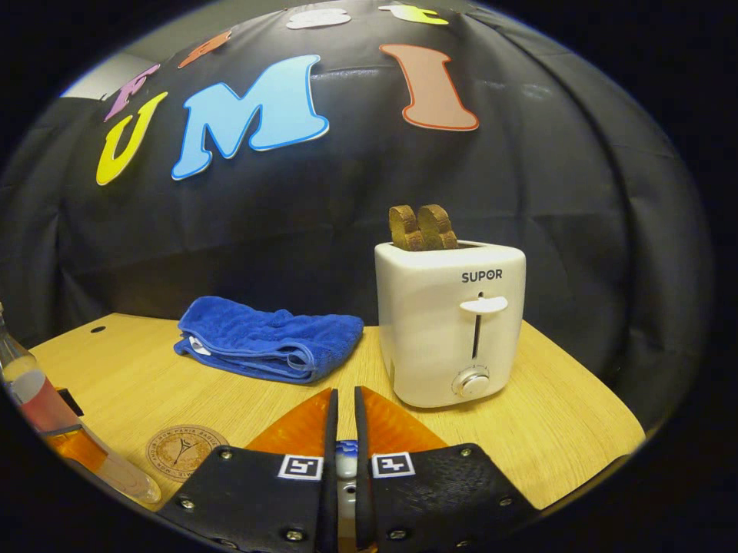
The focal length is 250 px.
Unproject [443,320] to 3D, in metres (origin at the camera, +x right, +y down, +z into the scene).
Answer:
(0.055, 0.036, 0.173)

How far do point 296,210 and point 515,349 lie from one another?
0.38 m

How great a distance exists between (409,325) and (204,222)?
42.1 centimetres

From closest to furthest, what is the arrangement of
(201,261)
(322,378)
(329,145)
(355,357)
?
(322,378) < (355,357) < (329,145) < (201,261)

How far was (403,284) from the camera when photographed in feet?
0.60

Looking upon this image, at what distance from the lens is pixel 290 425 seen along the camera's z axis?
84 mm

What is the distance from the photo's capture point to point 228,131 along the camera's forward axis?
33.6 cm

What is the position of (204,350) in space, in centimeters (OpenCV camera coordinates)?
(-24.4, 12.6, 29.2)

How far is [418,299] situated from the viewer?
176 mm

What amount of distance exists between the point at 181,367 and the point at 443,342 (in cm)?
34.3

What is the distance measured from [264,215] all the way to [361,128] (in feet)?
0.80

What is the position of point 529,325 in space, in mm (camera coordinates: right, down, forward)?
(291, 95, 366)

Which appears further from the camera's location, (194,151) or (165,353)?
(194,151)

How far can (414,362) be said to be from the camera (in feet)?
0.61

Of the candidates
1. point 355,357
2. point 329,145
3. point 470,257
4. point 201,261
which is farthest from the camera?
point 201,261

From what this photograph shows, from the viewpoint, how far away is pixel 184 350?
287 mm

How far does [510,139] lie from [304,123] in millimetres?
401

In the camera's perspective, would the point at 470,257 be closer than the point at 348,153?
Yes

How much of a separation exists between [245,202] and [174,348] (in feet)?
1.03

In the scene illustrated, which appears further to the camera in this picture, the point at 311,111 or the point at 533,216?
the point at 533,216

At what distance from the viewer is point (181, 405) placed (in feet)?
0.56

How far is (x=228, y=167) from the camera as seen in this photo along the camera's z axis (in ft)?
1.16

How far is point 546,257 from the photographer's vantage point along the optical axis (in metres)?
0.38
